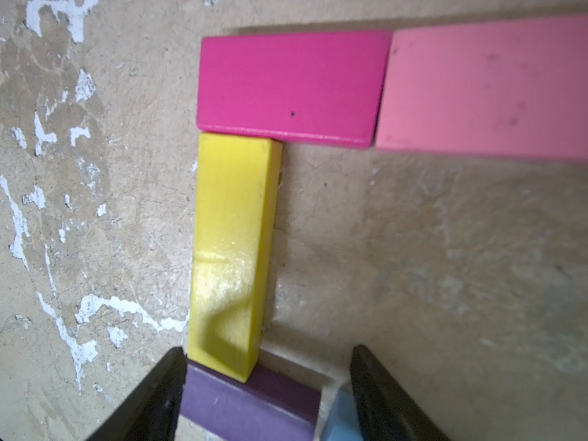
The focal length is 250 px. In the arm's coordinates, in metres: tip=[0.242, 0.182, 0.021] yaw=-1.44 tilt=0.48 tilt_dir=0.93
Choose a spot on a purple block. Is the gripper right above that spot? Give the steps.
Purple block: at (268, 409)
Spot straight below the gripper: (277, 340)
Offset right in the picture ≈ 0.002 m
Offset up in the picture ≈ -0.018 m
Picture right, in the arm's axes = (cos(yaw), sin(yaw)) = (cos(-1.44), sin(-1.44)) = (0.130, -0.991)
Picture up, in the arm's axes = (-sin(yaw), cos(yaw)) = (0.991, 0.130)
Move = offset right × picture right + offset up × picture up = 0.002 × (0.130, -0.991) + (-0.018) × (0.991, 0.130) = (-0.018, -0.004) m
Goal = tip + move = (0.242, 0.182) + (-0.018, -0.004) = (0.224, 0.178) m
Length of the move = √((-0.018)² + (-0.004)²) = 0.018 m
Lined up (within 0.02 m)? 0.018 < 0.02, so yes
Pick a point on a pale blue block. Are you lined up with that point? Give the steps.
Pale blue block: at (346, 425)
Spot straight below the gripper: (277, 340)
Offset right in the picture ≈ 0.030 m
Offset up in the picture ≈ -0.017 m
Picture right, in the arm's axes = (cos(yaw), sin(yaw)) = (cos(-1.44), sin(-1.44)) = (0.130, -0.991)
Picture up, in the arm's axes = (-sin(yaw), cos(yaw)) = (0.991, 0.130)
Move = offset right × picture right + offset up × picture up = 0.030 × (0.130, -0.991) + (-0.017) × (0.991, 0.130) = (-0.013, -0.032) m
Goal = tip + move = (0.242, 0.182) + (-0.013, -0.032) = (0.229, 0.150) m
Length of the move = √((-0.013)² + (-0.032)²) = 0.035 m
Lined up (within 0.02 m)? 0.035 ≥ 0.02, so no
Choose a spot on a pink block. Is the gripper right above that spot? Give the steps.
Pink block: at (511, 89)
Spot straight below the gripper: (277, 340)
Offset right in the picture ≈ 0.064 m
Offset up in the picture ≈ 0.084 m
Picture right, in the arm's axes = (cos(yaw), sin(yaw)) = (cos(-1.44), sin(-1.44)) = (0.130, -0.991)
Picture up, in the arm's axes = (-sin(yaw), cos(yaw)) = (0.991, 0.130)
Move = offset right × picture right + offset up × picture up = 0.064 × (0.130, -0.991) + 0.084 × (0.991, 0.130) = (0.092, -0.053) m
Goal = tip + move = (0.242, 0.182) + (0.092, -0.053) = (0.334, 0.129) m
Length of the move = √(0.092² + (-0.053)²) = 0.106 m
Lined up (within 0.02 m)? 0.106 ≥ 0.02, so no
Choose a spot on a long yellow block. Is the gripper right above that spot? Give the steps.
Long yellow block: at (239, 161)
Spot straight below the gripper: (277, 340)
Offset right in the picture ≈ -0.009 m
Offset up in the picture ≈ 0.070 m
Picture right, in the arm's axes = (cos(yaw), sin(yaw)) = (cos(-1.44), sin(-1.44)) = (0.130, -0.991)
Picture up, in the arm's axes = (-sin(yaw), cos(yaw)) = (0.991, 0.130)
Move = offset right × picture right + offset up × picture up = -0.009 × (0.130, -0.991) + 0.070 × (0.991, 0.130) = (0.068, 0.018) m
Goal = tip + move = (0.242, 0.182) + (0.068, 0.018) = (0.310, 0.200) m
Length of the move = √(0.068² + 0.018²) = 0.070 m
Lined up (within 0.02 m)? 0.070 ≥ 0.02, so no
